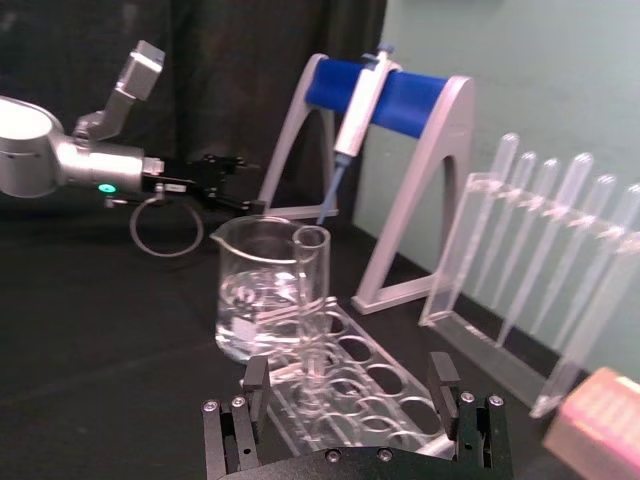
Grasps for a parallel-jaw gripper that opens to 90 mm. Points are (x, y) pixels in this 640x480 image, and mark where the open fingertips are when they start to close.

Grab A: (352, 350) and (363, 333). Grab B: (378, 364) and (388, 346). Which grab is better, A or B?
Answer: A

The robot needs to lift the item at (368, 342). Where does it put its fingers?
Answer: [[349, 355], [366, 329]]

